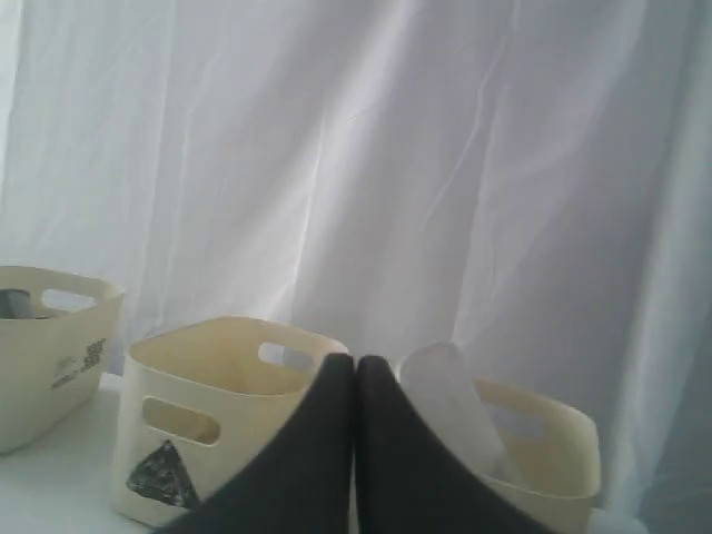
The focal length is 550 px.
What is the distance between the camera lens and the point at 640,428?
0.75 m

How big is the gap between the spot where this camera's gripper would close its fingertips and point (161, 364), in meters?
0.53

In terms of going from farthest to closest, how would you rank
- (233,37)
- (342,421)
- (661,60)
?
1. (233,37)
2. (661,60)
3. (342,421)

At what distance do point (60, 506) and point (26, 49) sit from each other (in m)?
0.76

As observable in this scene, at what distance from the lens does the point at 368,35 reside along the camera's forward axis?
0.81 m

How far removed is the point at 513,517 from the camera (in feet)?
0.21

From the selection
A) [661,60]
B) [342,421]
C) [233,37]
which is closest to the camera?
[342,421]

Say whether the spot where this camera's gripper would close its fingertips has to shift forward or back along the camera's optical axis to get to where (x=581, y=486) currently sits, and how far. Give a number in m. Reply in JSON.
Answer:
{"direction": "forward", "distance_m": 0.411}

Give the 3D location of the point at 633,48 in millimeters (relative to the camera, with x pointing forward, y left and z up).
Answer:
(727, -366, 265)

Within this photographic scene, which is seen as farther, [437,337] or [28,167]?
[28,167]

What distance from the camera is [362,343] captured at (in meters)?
0.83

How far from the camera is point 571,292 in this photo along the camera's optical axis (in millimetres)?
765

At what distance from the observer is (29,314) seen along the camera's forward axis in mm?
678

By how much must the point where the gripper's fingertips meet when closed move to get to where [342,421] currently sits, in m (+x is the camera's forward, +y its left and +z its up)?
(-0.033, 0.002, 0.005)

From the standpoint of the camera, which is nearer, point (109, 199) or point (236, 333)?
point (236, 333)

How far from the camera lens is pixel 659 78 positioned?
0.72m

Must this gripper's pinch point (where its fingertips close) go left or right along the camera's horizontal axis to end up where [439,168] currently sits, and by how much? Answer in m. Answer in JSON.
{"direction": "right", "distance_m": 0.123}

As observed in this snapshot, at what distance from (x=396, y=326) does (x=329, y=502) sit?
764 mm

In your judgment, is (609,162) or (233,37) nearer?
(609,162)

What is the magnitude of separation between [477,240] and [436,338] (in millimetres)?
156

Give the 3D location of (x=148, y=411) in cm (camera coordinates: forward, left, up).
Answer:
(52.5, 19.6, -15.3)

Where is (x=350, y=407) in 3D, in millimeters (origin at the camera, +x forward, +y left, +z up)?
(92, 1, -27)

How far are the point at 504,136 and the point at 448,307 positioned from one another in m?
0.26

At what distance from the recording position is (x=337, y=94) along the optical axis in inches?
32.58

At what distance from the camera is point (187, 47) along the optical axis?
34.25 inches

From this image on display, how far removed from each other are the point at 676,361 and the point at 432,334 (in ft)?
1.05

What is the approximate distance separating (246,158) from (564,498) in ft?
2.11
